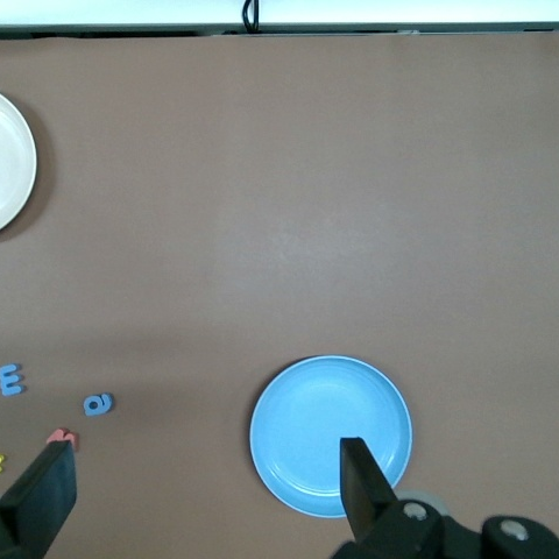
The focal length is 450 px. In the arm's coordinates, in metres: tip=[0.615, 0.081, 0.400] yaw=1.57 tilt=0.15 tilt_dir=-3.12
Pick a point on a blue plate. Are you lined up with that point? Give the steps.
Blue plate: at (330, 434)
Spot straight below the gripper: (228, 338)
Gap right in the image ≈ 0.126 m
Gap up in the image ≈ -0.123 m
Image right, in the arm's axes = (cos(yaw), sin(yaw)) = (cos(1.57), sin(1.57)) = (0.001, 1.000)
Image up, in the arm's axes = (-sin(yaw), cos(yaw)) = (-1.000, 0.001)
Move = gap right × image right + gap up × image up = 0.126 × (0.001, 1.000) + (-0.123) × (-1.000, 0.001) = (0.123, 0.126) m
Target = tip + move = (0.615, 0.081) + (0.123, 0.126) = (0.738, 0.207) m
Length of the move = √(0.123² + 0.126²) = 0.176 m
Lined up (within 0.02 m)? 0.176 ≥ 0.02, so no
